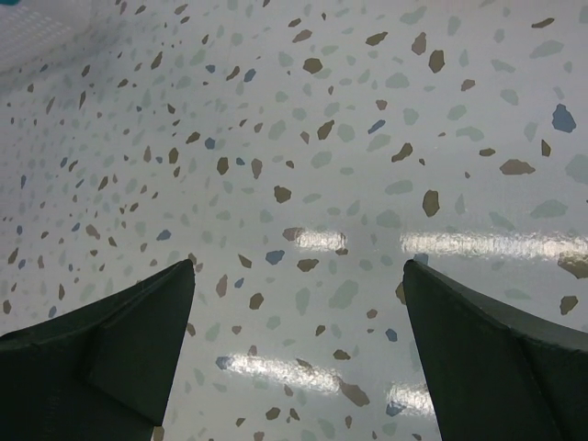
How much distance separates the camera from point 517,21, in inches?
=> About 10.6 in.
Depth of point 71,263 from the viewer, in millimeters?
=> Point 71,263 sits about 429 mm away.
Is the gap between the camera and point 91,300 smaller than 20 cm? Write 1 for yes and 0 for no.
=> 0
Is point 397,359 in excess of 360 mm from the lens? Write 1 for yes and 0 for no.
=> 0
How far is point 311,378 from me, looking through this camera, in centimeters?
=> About 28.1 cm.
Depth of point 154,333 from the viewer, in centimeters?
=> The camera is 10.9 cm from point 154,333.
